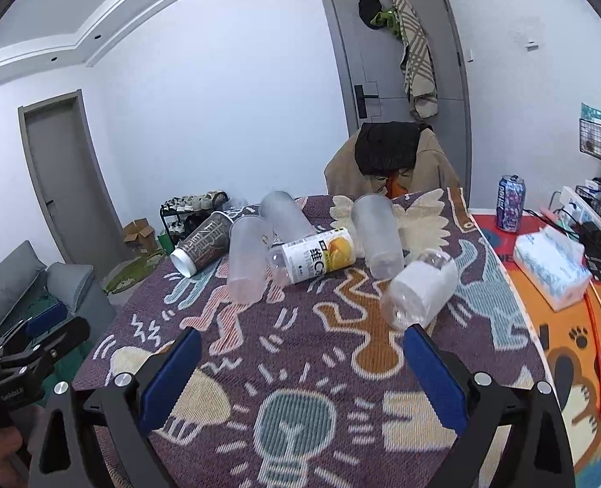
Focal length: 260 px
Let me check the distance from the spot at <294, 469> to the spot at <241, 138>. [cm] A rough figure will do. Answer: Going straight from the spot at <294, 469> to the spot at <241, 138> covers 196 centimetres.
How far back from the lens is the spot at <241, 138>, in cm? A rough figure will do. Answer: From the viewpoint of this photo, the spot at <241, 138> is 178 centimetres away.
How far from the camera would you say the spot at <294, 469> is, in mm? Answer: The distance from the camera to the spot at <294, 469> is 160 millimetres.
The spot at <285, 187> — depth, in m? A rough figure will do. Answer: From the viewpoint of this photo, the spot at <285, 187> is 1.93 metres away.
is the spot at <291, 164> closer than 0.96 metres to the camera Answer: No.
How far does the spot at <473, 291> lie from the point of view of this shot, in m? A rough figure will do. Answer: In camera coordinates, the spot at <473, 291> has a depth of 0.30 metres.
